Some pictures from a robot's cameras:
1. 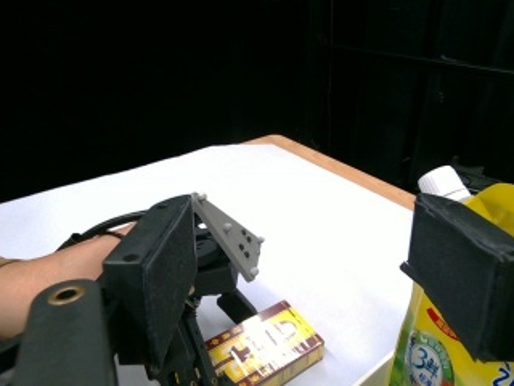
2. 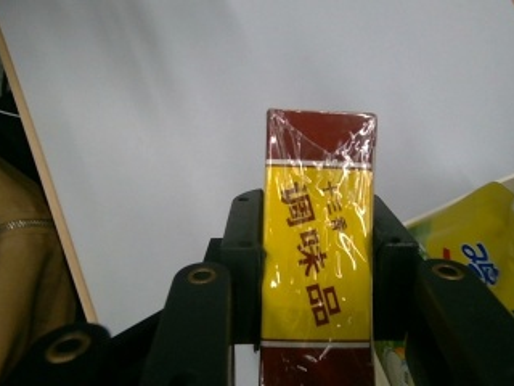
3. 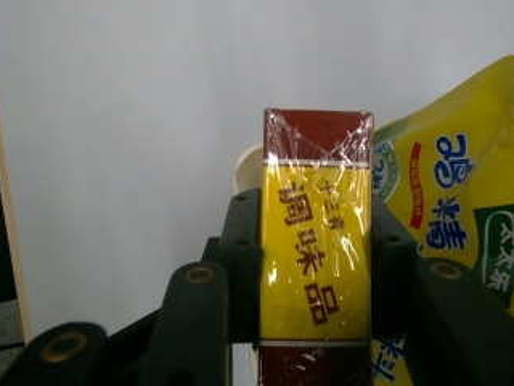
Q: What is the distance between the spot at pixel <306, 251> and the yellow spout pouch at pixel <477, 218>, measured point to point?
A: About 7.8 centimeters
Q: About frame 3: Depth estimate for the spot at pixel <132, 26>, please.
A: About 26.4 centimeters
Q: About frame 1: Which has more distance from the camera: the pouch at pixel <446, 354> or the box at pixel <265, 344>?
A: The box
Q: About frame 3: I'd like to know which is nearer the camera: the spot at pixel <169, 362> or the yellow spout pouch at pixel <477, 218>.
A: The spot at pixel <169, 362>
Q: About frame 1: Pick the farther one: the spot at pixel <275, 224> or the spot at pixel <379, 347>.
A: The spot at pixel <275, 224>
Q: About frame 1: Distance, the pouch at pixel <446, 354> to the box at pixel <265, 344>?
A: About 15.0 centimeters
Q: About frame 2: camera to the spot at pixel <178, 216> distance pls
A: About 31.6 centimeters
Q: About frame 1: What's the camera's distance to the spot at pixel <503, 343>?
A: About 7.0 centimeters
